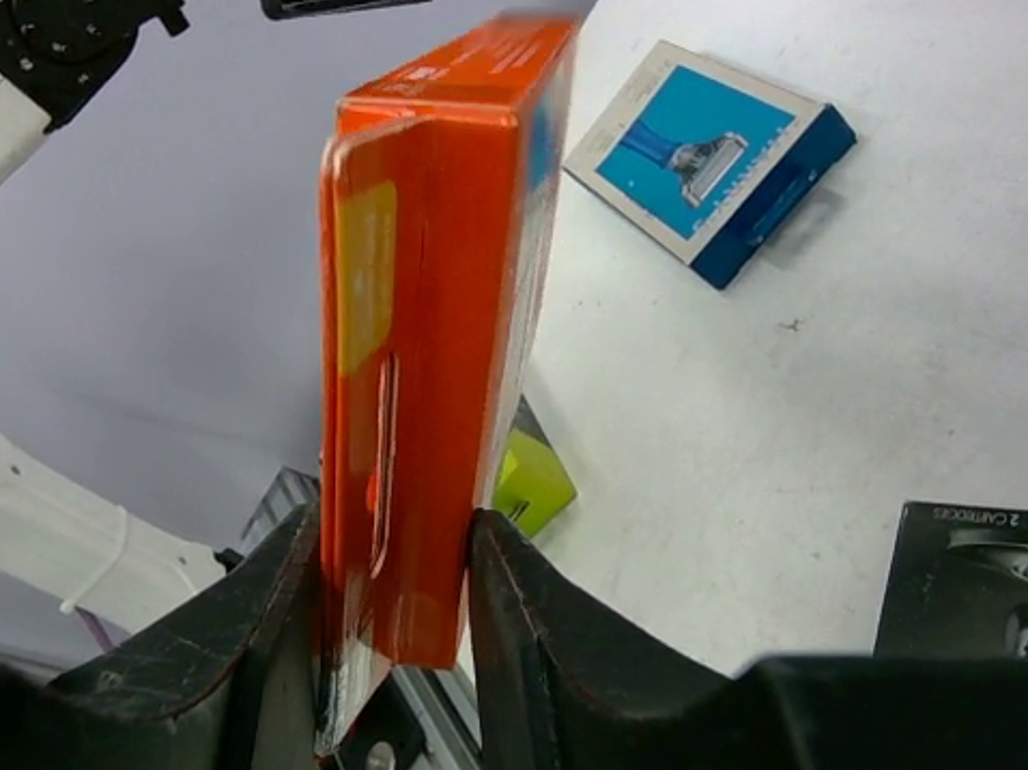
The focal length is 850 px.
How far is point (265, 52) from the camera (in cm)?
72.5
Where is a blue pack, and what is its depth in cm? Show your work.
Location: (704, 153)
Endpoints: (646, 230), (764, 82)
Size in pixels = √((764 - 646)² + (230 - 82)²) = 189 px
Physical size ≈ 11.0 cm
Distance from the camera = focal length · physical size / size in pixels = 850 · 11.0 / 189 = 49.5 cm
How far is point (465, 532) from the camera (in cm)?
13.2
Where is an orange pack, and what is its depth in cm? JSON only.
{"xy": [441, 158], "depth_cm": 10.4}
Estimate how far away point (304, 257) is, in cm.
80.7
